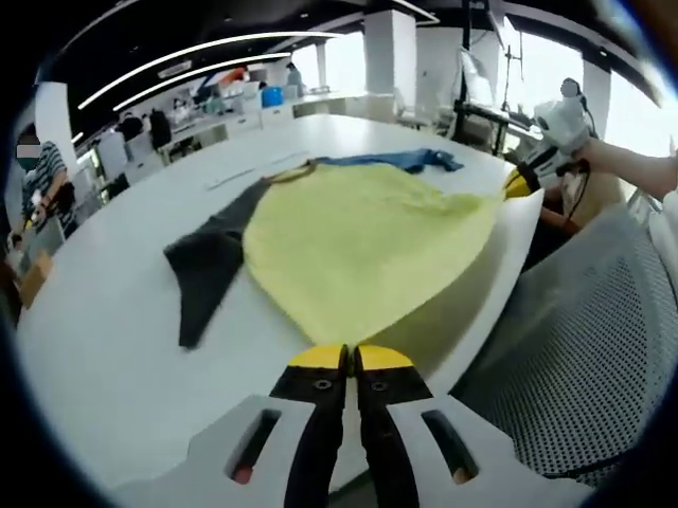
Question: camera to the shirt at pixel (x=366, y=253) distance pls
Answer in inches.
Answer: 10.0 in

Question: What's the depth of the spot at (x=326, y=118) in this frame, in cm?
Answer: 97.9 cm

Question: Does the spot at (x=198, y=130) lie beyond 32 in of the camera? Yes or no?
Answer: Yes

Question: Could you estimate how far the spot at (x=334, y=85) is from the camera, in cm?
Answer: 433.6 cm

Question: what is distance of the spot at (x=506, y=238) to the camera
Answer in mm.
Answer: 272 mm

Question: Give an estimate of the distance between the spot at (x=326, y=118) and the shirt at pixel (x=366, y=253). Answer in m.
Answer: 0.991 m

